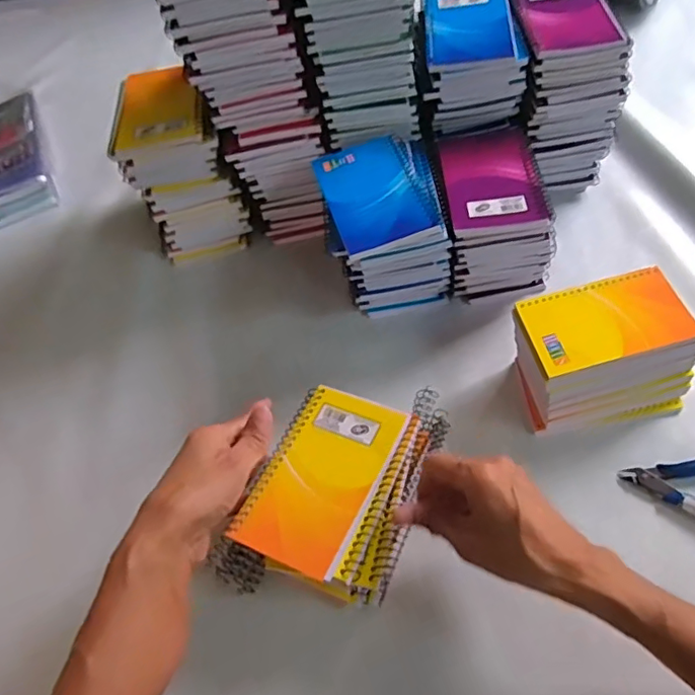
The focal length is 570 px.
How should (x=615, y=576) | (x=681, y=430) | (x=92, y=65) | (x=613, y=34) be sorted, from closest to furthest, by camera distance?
(x=615, y=576)
(x=681, y=430)
(x=613, y=34)
(x=92, y=65)

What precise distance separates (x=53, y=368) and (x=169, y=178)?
223 mm

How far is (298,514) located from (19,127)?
0.74m

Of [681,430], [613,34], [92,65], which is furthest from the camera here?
[92,65]

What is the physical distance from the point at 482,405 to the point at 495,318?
0.10 m

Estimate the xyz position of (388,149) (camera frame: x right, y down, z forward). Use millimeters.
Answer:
(43, -185, 537)

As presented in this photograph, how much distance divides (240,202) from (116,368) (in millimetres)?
217

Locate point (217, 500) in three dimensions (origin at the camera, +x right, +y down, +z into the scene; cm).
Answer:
(-7.7, 9.6, 36.6)

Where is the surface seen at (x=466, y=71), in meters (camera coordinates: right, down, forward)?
(0.113, -0.254, 0.519)

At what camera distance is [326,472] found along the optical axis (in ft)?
1.37

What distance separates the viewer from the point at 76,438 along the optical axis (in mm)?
570

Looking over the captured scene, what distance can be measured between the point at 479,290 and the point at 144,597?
0.39 meters

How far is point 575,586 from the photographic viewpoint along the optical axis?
0.997 ft

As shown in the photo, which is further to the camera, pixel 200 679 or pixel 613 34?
pixel 613 34

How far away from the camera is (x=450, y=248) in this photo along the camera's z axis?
50.2cm

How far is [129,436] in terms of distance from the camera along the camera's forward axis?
560 millimetres

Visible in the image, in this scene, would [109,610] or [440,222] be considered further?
[440,222]

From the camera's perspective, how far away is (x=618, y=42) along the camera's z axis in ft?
1.61

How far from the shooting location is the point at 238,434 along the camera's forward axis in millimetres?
423

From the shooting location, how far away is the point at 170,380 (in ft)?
1.94

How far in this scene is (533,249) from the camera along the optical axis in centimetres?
50.9

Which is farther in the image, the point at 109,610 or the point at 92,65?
the point at 92,65

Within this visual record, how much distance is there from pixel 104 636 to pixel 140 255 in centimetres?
47.7
